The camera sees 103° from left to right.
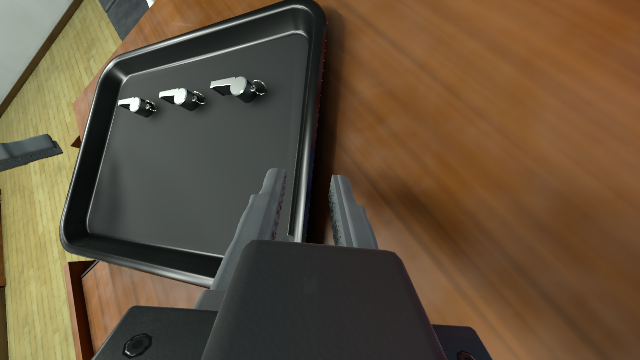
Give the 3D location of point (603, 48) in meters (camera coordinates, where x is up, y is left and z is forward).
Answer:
(0.078, -0.168, 0.152)

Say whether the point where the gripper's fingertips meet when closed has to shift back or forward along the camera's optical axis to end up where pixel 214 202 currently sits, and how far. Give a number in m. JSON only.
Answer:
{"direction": "forward", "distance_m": 0.081}

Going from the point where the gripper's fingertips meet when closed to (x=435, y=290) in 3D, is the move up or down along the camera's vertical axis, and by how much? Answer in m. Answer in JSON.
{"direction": "down", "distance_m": 0.068}

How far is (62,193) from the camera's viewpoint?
1.911 metres

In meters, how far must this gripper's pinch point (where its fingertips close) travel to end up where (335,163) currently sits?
0.048

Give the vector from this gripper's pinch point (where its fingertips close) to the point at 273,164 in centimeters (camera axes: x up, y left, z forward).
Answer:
(1.6, 3.4, 6.2)

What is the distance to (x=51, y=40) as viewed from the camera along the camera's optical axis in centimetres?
257.2

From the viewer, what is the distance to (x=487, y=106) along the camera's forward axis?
0.563ft

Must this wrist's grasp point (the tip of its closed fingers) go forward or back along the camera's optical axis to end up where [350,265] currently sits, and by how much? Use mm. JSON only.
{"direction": "back", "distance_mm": 123}

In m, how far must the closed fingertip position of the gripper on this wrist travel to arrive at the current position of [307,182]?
0.023

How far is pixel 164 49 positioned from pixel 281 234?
27.7 cm

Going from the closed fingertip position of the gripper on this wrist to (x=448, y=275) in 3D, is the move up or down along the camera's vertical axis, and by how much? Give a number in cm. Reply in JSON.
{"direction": "down", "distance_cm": 5.8}

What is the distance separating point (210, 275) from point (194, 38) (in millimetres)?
256

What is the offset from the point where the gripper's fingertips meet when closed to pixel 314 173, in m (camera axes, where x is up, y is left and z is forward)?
(0.008, -0.003, 0.046)

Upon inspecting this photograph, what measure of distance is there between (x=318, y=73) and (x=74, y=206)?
35.6cm

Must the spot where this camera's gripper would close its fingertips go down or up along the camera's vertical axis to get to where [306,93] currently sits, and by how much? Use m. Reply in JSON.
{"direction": "up", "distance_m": 0.078}

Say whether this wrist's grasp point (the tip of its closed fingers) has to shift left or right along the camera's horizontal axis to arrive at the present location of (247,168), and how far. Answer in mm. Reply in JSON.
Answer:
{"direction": "left", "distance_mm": 60}

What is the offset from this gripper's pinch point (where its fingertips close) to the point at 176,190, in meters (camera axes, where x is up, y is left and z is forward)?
(-0.009, 0.145, 0.107)

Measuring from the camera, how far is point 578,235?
140 millimetres

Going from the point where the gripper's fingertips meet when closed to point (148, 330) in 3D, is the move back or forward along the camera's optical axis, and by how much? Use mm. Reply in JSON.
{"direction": "back", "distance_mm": 116}
